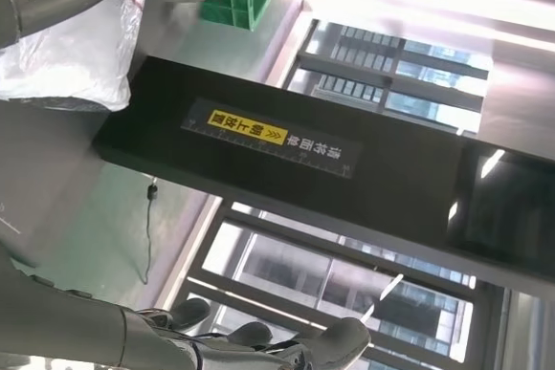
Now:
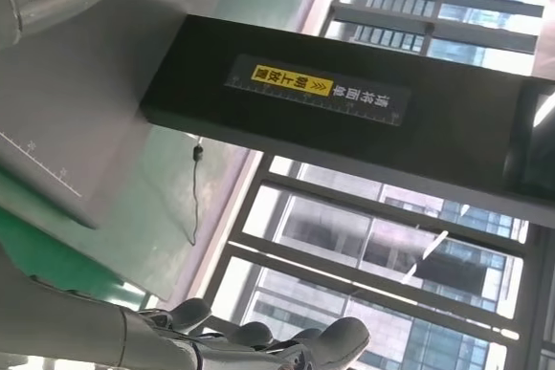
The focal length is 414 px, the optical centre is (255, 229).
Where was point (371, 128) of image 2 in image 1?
[323, 179]
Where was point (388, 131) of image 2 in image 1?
[339, 183]
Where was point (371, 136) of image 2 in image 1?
[323, 186]
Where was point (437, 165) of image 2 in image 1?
[386, 219]
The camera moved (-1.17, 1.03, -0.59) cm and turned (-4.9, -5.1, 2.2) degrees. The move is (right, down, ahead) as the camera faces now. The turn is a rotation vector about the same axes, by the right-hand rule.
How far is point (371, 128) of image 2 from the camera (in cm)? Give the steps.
Same point in image 1: (323, 179)
Lens distortion: small
With the camera's turn undone = (323, 179) rotated by (4.9, 5.1, -2.2) degrees = (360, 138)
Shift in x = 360 − 371 = -11 px
Pixels from centre = 360 − 255 = 105 px
Depth = (focal length × move right − pixels from centre × move ahead) / shift = (414 × (-1.17) − 105 × (-0.59)) / (-11) = (-484.38 − (-61.95)) / (-11) = -422.43 / (-11) = 38.4 cm
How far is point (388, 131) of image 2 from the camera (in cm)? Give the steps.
Same point in image 1: (339, 183)
Lens distortion: small
With the camera's turn undone = (339, 183) rotated by (4.9, 5.1, -2.2) degrees = (377, 141)
Shift in x = 377 − 388 = -11 px
Pixels from centre = 377 − 255 = 122 px
Depth = (focal length × move right − pixels from centre × move ahead) / shift = (414 × (-1.17) − 122 × (-0.59)) / (-11) = (-484.38 − (-71.98)) / (-11) = -412.4 / (-11) = 37.5 cm
